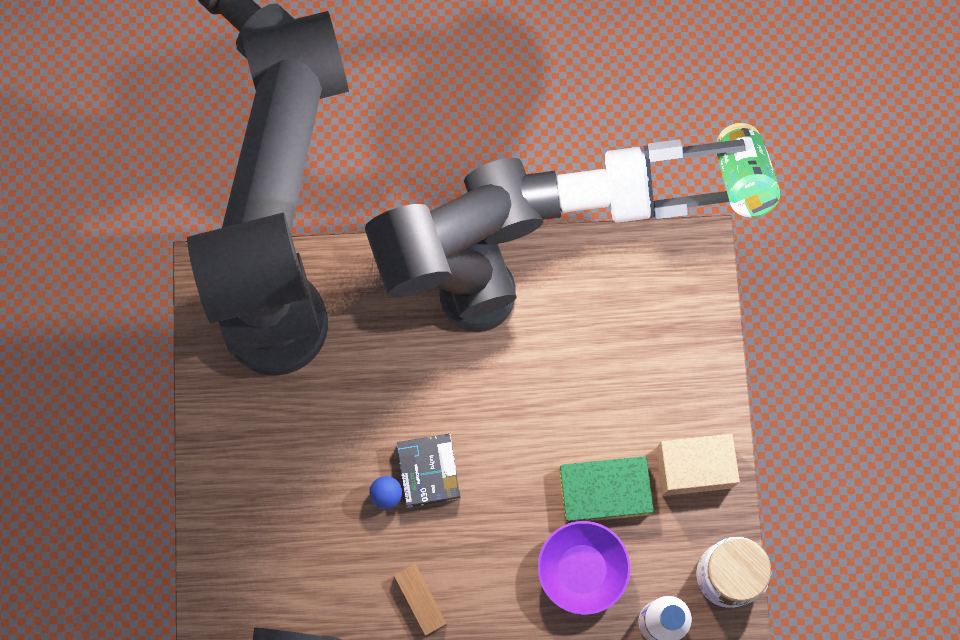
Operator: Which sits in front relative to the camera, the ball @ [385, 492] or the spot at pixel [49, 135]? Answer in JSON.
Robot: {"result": "ball @ [385, 492]"}
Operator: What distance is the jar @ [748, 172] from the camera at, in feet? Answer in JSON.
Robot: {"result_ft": 6.3}
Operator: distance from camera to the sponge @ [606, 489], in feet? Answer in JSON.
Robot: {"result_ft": 6.7}
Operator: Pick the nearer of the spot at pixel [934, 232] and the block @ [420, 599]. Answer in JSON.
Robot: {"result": "block @ [420, 599]"}
